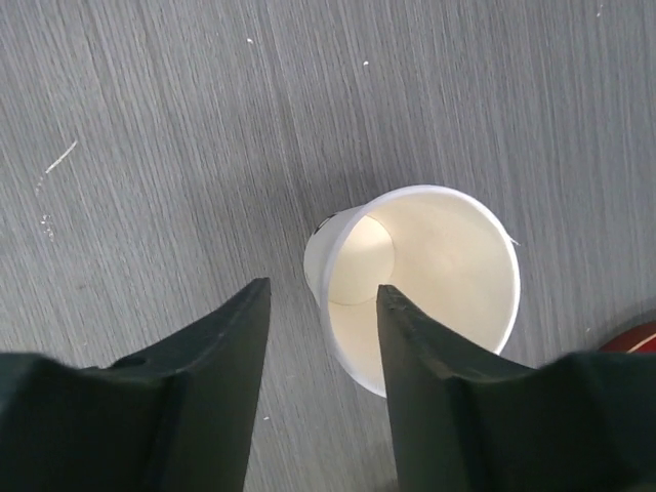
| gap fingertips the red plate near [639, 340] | 29.5 cm. |
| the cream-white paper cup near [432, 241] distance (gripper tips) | 8.9 cm. |
